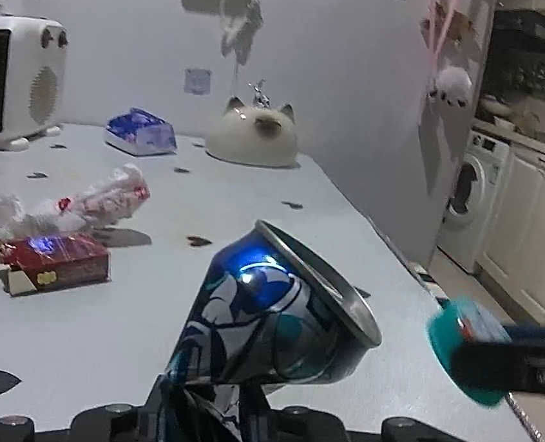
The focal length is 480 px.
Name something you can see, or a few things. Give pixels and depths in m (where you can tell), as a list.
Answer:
- blue tissue pack (141, 132): 0.793 m
- white heater (17, 84): 0.690 m
- red packet (55, 261): 0.348 m
- ceramic cat dish (256, 134): 0.857 m
- crushed blue Pepsi can (268, 321): 0.113 m
- crumpled clear plastic wrapper (75, 202)

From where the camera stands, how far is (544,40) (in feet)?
8.14

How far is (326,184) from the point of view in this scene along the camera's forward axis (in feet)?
2.80

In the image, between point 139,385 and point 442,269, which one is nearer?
point 139,385

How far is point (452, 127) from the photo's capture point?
1.12 m

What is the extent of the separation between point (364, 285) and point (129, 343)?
254 mm

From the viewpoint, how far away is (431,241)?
1.22 m

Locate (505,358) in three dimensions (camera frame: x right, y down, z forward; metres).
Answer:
(0.084, 0.046, 0.152)

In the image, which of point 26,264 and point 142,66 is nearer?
point 26,264

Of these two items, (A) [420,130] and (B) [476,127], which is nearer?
(A) [420,130]

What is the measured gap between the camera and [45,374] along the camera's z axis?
0.838 feet

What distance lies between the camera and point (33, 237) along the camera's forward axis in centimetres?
36.7

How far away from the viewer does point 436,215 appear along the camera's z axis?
119.3 cm

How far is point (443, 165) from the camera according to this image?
3.769 feet

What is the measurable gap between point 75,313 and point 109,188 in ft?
0.51

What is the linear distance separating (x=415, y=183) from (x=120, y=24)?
2.558ft

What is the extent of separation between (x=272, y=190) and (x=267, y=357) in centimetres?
63.5

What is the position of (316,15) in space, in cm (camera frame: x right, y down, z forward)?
(10.7, -45.6, 99.8)
